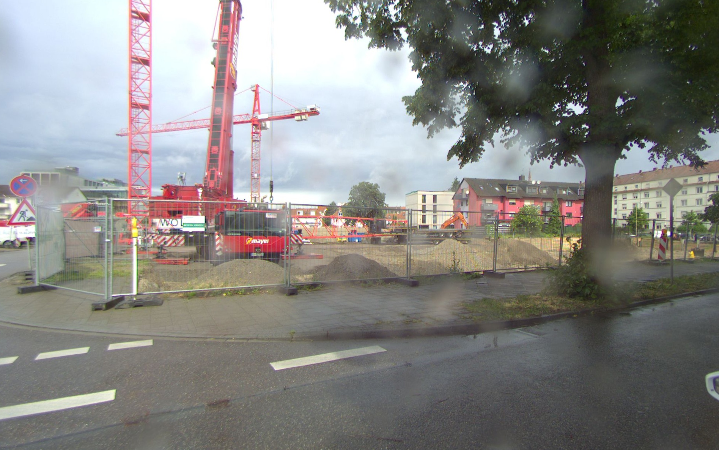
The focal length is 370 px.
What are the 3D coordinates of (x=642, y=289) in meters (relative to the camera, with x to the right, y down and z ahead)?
(7.68, 1.67, 10.06)

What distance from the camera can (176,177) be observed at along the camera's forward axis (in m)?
21.2

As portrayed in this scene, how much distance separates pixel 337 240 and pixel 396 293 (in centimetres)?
3535

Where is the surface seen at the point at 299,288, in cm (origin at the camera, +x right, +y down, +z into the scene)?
(-138, 143, 869)

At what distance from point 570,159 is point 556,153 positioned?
0.53m

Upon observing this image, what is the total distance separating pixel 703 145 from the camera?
15.9 metres

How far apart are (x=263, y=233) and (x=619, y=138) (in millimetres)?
12641

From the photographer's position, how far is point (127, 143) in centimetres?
3779

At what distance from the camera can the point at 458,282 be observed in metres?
10.4

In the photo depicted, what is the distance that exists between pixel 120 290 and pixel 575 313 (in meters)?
9.64

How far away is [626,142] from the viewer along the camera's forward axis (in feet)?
27.5

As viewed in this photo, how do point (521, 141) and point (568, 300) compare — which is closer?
point (568, 300)

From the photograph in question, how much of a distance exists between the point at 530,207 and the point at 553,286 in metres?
66.4

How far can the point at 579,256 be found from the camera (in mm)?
8523

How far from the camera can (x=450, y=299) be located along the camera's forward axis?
8002 mm

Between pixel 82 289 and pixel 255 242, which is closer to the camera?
pixel 82 289

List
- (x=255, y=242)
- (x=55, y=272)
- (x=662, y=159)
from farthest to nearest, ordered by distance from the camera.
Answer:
(x=662, y=159) > (x=255, y=242) > (x=55, y=272)

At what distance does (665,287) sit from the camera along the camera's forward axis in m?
9.89

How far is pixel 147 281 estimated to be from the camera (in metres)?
10.8

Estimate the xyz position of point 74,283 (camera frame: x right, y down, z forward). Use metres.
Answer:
(-7.11, 1.40, 9.37)

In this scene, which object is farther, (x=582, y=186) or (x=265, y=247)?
(x=265, y=247)

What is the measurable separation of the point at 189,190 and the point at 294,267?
8.73 metres

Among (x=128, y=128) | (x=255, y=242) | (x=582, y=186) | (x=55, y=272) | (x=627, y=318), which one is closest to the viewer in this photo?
(x=627, y=318)
